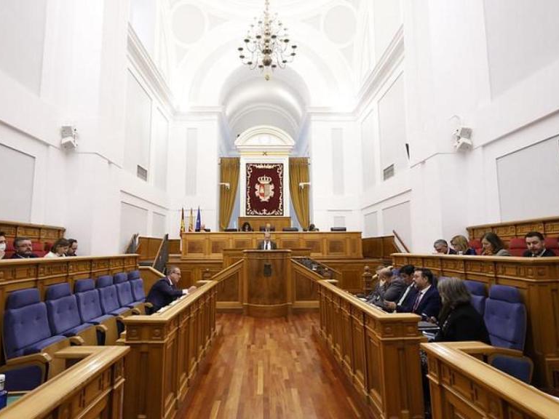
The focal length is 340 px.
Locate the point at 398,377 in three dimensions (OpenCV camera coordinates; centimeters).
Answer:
(77, 110, 226)

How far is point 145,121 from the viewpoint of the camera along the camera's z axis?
898 cm

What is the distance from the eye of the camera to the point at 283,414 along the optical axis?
2.49 metres

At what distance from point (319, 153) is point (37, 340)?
411 inches

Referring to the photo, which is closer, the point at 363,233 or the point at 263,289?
the point at 263,289

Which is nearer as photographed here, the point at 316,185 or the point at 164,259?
the point at 164,259

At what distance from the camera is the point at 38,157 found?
18.1 ft

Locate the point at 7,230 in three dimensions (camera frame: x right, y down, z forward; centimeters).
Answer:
(-376, 29, 452)

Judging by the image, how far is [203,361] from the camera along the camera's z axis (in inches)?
141

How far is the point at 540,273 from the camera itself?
2.50 m

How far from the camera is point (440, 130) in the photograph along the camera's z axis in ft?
21.2

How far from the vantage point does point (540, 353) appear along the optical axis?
2442 millimetres

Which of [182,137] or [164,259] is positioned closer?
[164,259]

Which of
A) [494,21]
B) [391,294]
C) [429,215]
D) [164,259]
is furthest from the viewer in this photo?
[164,259]

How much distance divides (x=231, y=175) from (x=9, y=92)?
9188 mm

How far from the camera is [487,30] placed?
5724mm

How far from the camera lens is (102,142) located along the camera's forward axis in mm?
6238

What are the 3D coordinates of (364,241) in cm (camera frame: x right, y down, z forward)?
(249, 96, 1015)

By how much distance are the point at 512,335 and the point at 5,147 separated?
640 cm

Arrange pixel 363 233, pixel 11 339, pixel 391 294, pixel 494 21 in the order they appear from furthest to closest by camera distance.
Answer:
pixel 363 233, pixel 494 21, pixel 391 294, pixel 11 339

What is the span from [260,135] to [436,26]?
12.7 metres

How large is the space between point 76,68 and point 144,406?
6.41m

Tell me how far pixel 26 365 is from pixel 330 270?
5.82m
